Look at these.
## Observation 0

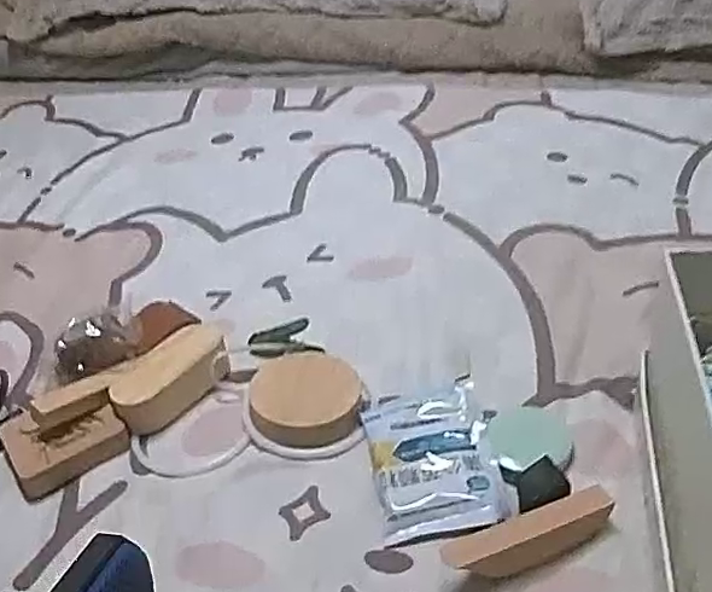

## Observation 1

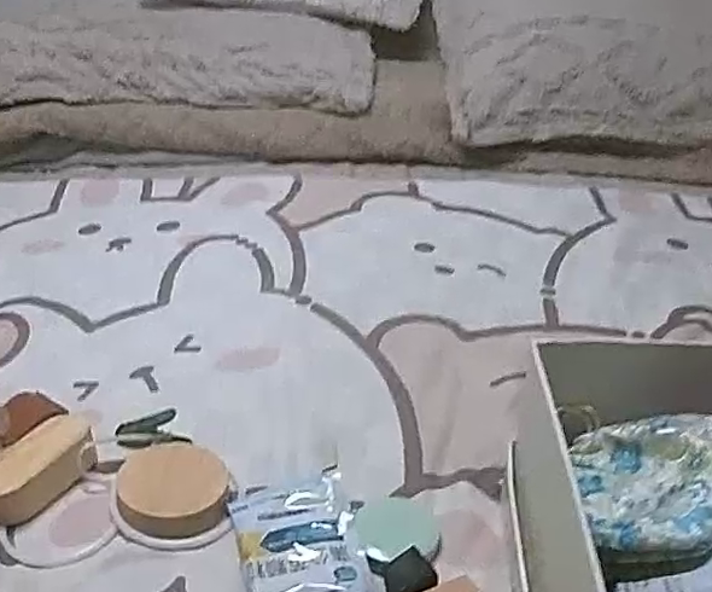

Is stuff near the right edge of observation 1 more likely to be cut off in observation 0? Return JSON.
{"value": "yes"}

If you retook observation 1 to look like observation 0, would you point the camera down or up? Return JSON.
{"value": "down"}

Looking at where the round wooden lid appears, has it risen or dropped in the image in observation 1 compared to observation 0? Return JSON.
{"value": "dropped"}

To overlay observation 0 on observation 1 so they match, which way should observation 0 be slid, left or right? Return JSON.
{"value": "left"}

